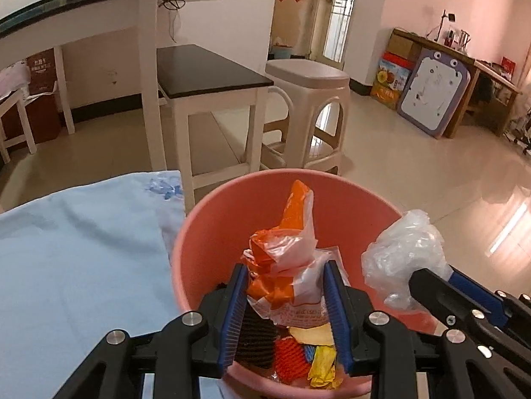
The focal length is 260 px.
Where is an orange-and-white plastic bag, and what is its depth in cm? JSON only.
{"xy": [285, 263], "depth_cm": 10.6}
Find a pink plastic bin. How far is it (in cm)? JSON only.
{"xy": [349, 217], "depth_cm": 28.7}
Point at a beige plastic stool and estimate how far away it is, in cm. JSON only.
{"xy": [307, 84], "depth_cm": 81.8}
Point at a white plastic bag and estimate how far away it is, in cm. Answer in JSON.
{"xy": [408, 246], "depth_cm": 13.9}
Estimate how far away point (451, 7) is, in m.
1.905
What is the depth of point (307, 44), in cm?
289.8
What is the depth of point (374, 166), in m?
1.370
